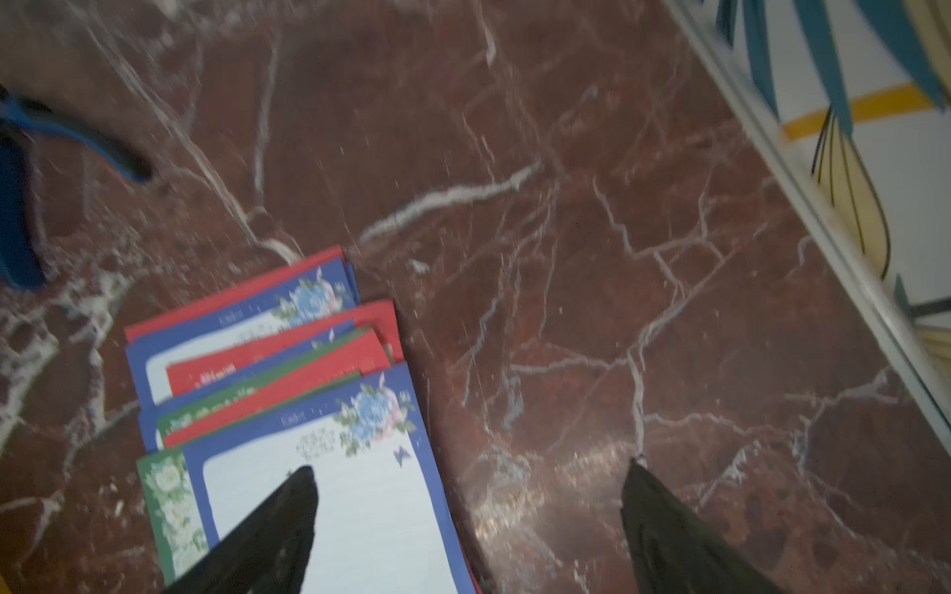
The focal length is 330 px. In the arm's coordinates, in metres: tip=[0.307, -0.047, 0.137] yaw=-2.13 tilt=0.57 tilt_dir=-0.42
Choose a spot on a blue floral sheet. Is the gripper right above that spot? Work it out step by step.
Blue floral sheet: pixel (318, 293)
Where the gripper would land: (484, 395)
Error right in the image ≈ -0.115 m
Error up in the image ≈ 0.061 m
Image right, in the arm's axes = (cos(yaw), sin(yaw)) = (cos(-2.13), sin(-2.13)) = (-0.531, -0.848)
Image up, in the arm's axes = (-sin(yaw), cos(yaw)) = (0.848, -0.531)
Move = error right × image right + error up × image up = -0.115 × (-0.531, -0.848) + 0.061 × (0.848, -0.531) = (0.113, 0.065) m
Goal = tip + move = (0.307, -0.047) + (0.113, 0.065) = (0.420, 0.018) m
Length of the move = √(0.113² + 0.065²) = 0.130 m
Lined up (within 0.02 m)? 0.130 ≥ 0.02, so no
